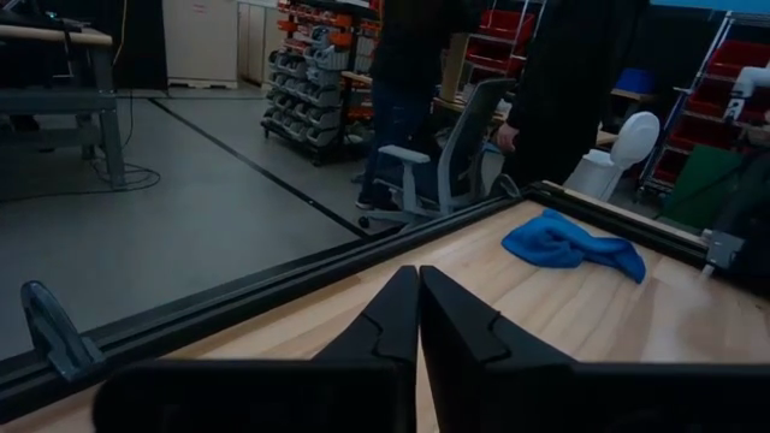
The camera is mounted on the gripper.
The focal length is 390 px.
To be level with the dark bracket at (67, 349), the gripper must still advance 12.0 cm.
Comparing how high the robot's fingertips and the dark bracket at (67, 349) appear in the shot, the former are higher.
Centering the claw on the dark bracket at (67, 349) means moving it 22.9 cm left and 11.7 cm down.
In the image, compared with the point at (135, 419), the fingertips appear higher.
